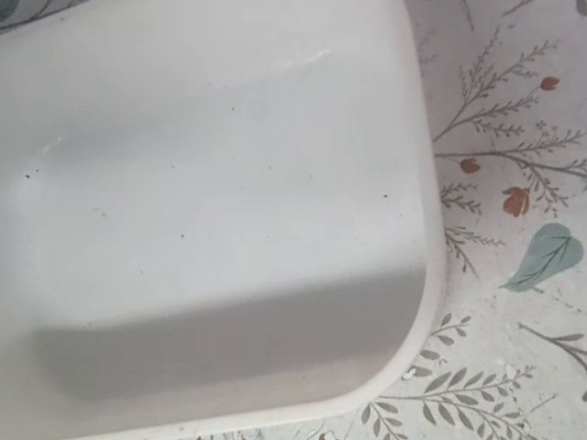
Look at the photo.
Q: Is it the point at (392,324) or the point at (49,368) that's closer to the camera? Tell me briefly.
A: The closer one is the point at (392,324).
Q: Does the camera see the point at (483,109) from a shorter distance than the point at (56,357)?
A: Yes
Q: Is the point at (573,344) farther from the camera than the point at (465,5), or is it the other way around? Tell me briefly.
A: The farther one is the point at (465,5).
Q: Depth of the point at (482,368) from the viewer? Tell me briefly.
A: 24.2 cm, roughly.
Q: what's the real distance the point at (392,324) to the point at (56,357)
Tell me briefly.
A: 18.3 cm
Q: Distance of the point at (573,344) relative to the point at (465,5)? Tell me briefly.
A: I get 14.3 cm.
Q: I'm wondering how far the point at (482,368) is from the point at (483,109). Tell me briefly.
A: I'd say 10.2 cm.
